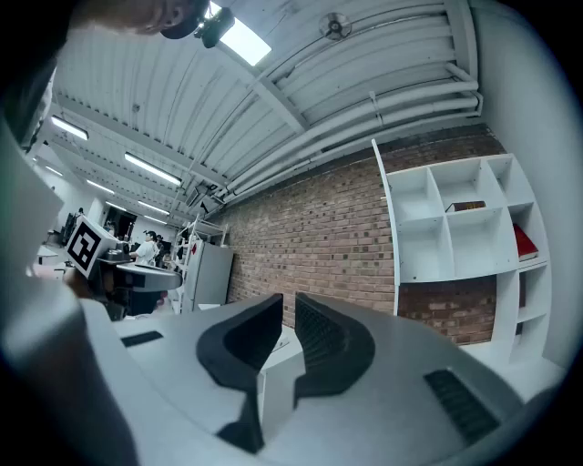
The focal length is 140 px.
Prompt: How far is pixel (414, 205) from me, looking through this camera? [metres] Answer in a sentence.
Response: Pixel (414, 205) sits about 0.77 m away.

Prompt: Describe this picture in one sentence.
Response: A fisheye view past a gripper's dark fingers shows a large room with a brick wall, white shelves, ceiling pipes and a person in white in the background.

Prompt: Less than 0.8 m between the lens and the point at (394, 238)? Yes or no?
Response: yes

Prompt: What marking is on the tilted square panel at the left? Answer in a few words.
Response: A black-and-white square marker pattern

Prompt: Pixel (271, 178) further away than pixel (350, 238)? Yes or no?
Response: yes

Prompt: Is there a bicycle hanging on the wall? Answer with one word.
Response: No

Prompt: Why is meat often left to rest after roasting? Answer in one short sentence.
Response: Resting helps the meat keep its juices when it is cut.

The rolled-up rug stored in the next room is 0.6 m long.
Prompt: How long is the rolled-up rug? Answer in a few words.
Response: 0.6 m

Prompt: Estimate how far from the lens pixel (168, 217) is. [metres] Answer in a sentence.
Response: The depth is 4.04 m.

